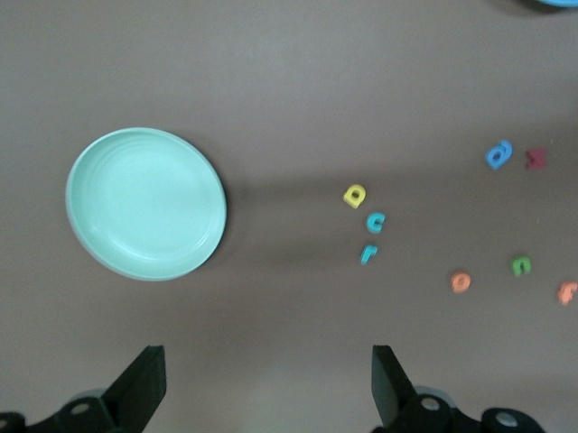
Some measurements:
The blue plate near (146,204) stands 2 centimeters high.
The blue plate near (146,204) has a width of 20 centimeters.
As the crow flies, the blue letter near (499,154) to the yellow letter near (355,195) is 19 centimeters.
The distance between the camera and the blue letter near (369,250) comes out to 48 centimeters.
